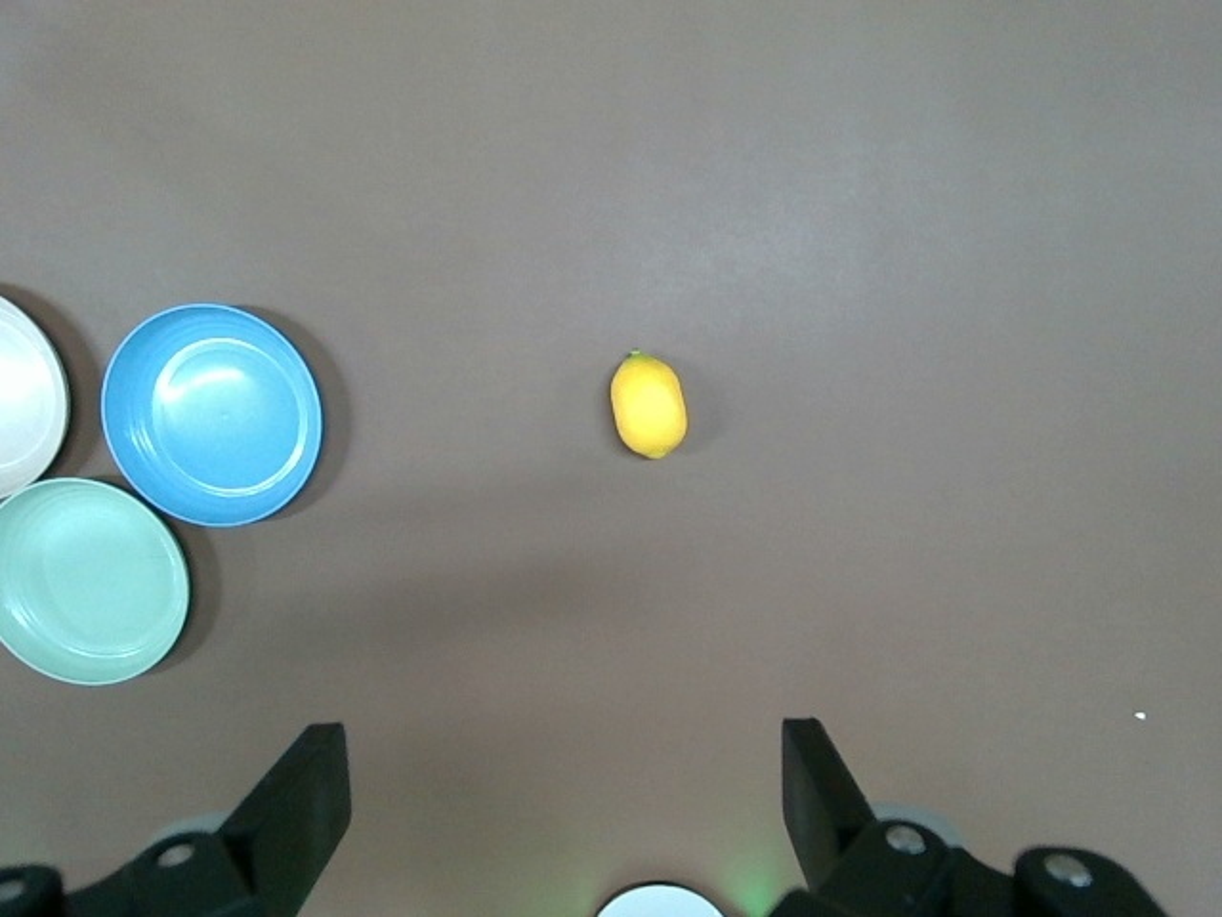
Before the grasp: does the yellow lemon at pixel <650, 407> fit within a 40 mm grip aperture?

no

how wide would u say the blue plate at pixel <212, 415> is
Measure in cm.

about 19.3 cm

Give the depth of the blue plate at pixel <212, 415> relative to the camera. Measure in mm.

about 660 mm

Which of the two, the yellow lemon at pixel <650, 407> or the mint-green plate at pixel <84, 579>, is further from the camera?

the mint-green plate

